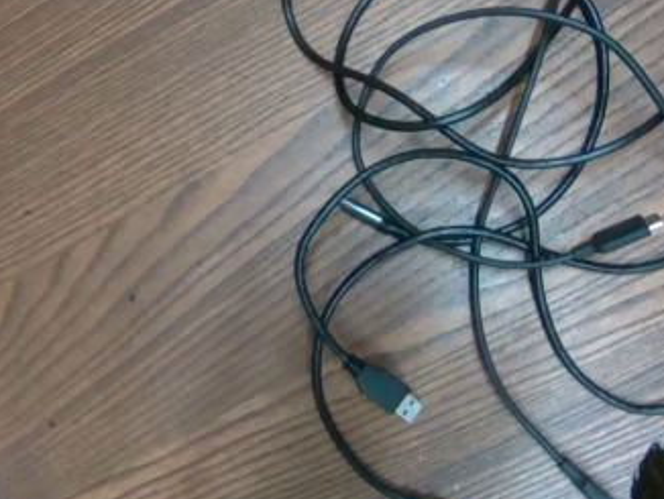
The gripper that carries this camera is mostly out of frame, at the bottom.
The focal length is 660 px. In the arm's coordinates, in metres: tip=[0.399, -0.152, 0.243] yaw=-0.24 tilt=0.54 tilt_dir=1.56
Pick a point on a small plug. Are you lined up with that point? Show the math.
Small plug: pixel (385, 387)
Where the gripper would land: (384, 342)
Error right in the image ≈ 0.001 m
Error up in the image ≈ -0.022 m
Image right, in the arm's axes = (cos(yaw), sin(yaw)) = (cos(-0.24), sin(-0.24)) = (0.971, -0.238)
Image up, in the arm's axes = (-sin(yaw), cos(yaw)) = (0.238, 0.971)
Move = error right · image right + error up · image up = 0.001 · (0.971, -0.238) + (-0.022) · (0.238, 0.971) = (-0.004, -0.022) m
Goal = tip + move = (0.399, -0.152) + (-0.004, -0.022) = (0.395, -0.174) m
Length of the move = √((-0.004)² + (-0.022)²) = 0.022 m
Lined up (within 0.02 m)? 0.022 ≥ 0.02, so no
